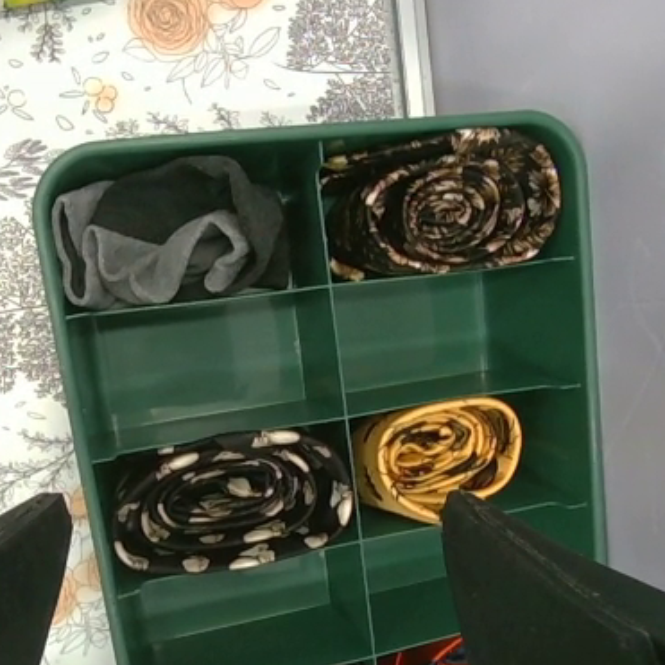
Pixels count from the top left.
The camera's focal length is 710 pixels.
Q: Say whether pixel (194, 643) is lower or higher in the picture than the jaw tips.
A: lower
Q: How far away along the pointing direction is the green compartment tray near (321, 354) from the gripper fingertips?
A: about 16.0 cm
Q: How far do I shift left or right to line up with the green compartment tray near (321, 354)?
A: right by 3.0 cm
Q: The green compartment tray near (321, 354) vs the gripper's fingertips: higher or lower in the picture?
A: higher
